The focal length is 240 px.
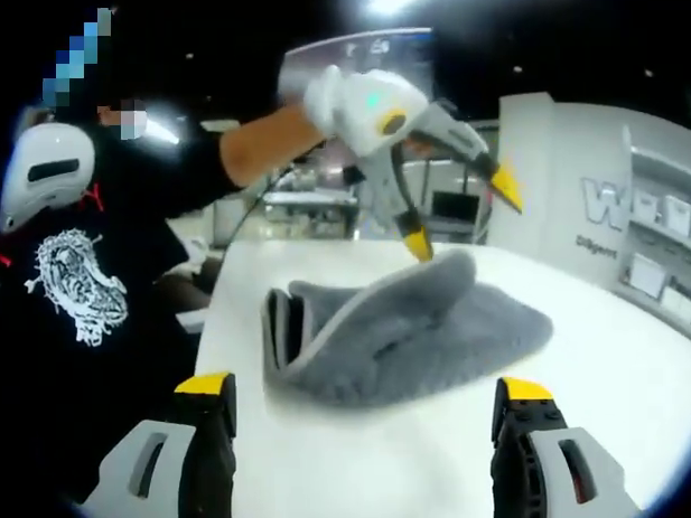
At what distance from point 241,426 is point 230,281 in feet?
0.86

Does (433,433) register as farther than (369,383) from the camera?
No

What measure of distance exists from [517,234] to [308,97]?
273.4 cm

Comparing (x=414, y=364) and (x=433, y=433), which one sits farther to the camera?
(x=414, y=364)

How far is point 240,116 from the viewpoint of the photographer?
149.85 inches

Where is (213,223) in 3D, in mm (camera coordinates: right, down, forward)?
(-1935, -541, 3074)

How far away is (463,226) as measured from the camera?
96.77 inches

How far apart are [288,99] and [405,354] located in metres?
0.93

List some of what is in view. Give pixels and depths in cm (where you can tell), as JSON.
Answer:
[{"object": "table", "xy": [354, 473], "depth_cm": 9.1}, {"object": "black printed T-shirt", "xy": [63, 294]}]

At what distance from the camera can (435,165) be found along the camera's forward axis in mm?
3998

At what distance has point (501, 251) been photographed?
36.93 inches

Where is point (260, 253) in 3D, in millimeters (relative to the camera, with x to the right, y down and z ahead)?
(-190, -14, 508)

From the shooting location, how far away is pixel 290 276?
38.3 cm

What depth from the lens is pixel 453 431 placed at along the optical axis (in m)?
0.12

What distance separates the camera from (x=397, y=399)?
0.15m

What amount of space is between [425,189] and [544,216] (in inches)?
106.19

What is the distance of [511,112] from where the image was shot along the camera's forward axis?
1919 mm

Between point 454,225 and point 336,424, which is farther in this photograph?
point 454,225
